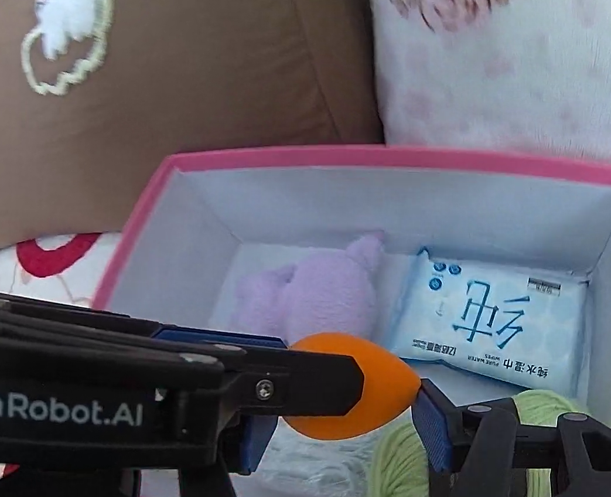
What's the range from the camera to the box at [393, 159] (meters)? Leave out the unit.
0.229
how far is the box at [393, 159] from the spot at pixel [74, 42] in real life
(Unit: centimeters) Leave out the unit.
25.1
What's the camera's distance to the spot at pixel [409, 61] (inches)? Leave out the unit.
8.4
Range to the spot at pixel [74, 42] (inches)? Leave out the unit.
10.6
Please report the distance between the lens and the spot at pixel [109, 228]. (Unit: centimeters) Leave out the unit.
43.4
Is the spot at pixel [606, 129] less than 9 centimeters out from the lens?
No.
